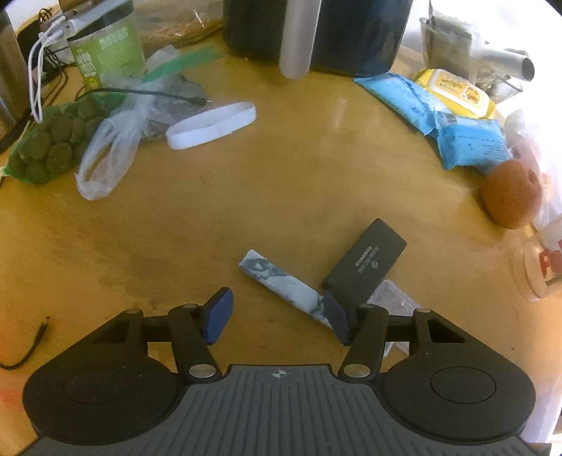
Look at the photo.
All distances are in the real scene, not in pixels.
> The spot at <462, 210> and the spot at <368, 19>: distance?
Approximately 9.8 inches
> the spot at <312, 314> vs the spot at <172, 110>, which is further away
The spot at <172, 110>
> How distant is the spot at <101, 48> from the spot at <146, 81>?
Approximately 3.8 inches
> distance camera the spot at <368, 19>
Approximately 8.7 inches
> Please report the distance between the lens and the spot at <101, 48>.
Approximately 7.8 inches
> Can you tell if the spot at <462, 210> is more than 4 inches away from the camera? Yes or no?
Yes
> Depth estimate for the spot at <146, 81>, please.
Approximately 8.6 inches
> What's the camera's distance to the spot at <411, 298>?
Approximately 7.1 inches
